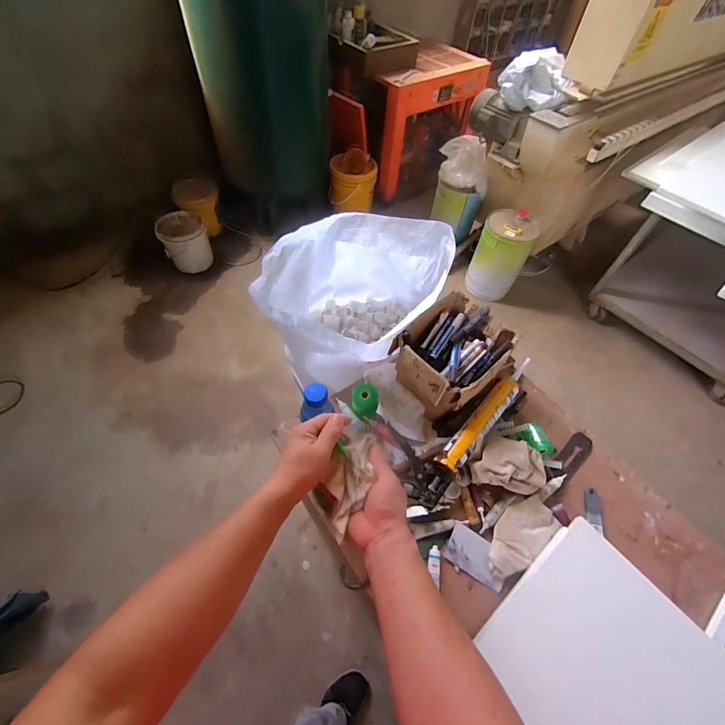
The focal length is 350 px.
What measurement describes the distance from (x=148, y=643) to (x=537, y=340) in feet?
7.085

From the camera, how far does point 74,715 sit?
265mm

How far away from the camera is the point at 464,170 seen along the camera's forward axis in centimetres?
220.6

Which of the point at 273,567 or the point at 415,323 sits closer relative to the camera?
the point at 415,323

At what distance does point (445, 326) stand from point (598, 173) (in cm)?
177.1

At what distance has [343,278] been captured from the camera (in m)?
1.080

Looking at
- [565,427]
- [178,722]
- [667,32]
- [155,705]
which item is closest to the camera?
[155,705]

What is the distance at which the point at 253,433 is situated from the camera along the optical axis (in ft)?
5.523

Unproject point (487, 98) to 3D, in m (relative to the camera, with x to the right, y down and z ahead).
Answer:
(0.684, -1.450, 1.941)

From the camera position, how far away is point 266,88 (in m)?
1.948

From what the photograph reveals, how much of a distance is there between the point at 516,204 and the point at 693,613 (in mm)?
2075

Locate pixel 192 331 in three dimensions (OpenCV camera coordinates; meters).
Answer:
(-0.972, -0.176, 2.026)

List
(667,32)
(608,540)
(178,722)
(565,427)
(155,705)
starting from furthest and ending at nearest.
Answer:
(667,32)
(178,722)
(565,427)
(608,540)
(155,705)

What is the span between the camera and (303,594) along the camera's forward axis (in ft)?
4.386

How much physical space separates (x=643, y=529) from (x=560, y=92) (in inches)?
76.26

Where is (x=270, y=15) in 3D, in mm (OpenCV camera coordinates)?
(-443, -1671, 1704)

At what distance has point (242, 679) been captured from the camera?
1219 mm

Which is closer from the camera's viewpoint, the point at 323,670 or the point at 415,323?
the point at 415,323

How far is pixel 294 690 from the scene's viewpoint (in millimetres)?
1180

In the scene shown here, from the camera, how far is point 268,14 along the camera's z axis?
1.700m

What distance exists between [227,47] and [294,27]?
1.164 ft

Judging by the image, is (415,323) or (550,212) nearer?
(415,323)

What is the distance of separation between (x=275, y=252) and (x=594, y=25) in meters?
1.909
